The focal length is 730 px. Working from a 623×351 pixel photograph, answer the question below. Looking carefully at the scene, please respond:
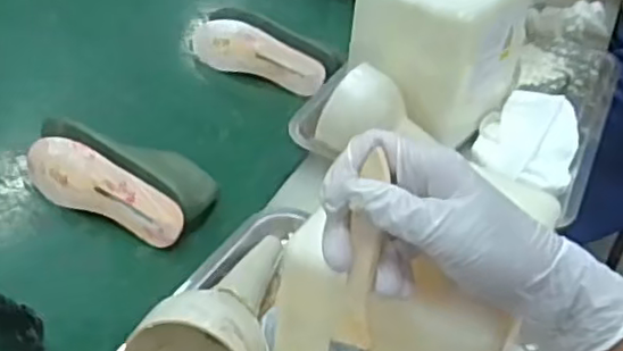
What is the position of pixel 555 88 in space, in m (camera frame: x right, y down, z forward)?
(0.292, -0.105, 0.883)

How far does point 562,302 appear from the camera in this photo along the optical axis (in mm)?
356

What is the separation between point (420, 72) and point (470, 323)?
0.37 metres

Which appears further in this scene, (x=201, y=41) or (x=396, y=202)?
(x=201, y=41)

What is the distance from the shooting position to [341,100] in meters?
0.69

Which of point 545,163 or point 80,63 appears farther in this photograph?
point 80,63

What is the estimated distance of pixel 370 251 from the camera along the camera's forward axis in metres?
0.37

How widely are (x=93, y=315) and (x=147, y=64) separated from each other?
1.470 ft

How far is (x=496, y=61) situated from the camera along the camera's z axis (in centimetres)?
76.9

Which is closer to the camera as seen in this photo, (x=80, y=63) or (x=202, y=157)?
(x=202, y=157)

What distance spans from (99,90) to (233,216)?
332 mm

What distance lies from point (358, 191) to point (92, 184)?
1.395 feet

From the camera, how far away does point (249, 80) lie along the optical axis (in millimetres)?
946

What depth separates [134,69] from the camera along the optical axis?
3.201 ft

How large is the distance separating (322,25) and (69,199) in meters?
0.55

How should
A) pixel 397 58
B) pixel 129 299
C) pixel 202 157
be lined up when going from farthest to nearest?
pixel 202 157 > pixel 397 58 > pixel 129 299

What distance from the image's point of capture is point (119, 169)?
701mm

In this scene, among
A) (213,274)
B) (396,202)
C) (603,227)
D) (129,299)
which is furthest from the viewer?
(603,227)

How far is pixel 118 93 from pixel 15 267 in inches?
12.87

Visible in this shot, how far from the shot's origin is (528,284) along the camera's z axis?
13.85 inches

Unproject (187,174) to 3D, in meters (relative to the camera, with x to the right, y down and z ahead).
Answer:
(-0.125, -0.001, 0.731)

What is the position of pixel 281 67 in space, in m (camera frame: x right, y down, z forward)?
(-0.038, -0.137, 0.921)

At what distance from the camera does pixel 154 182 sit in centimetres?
69.3
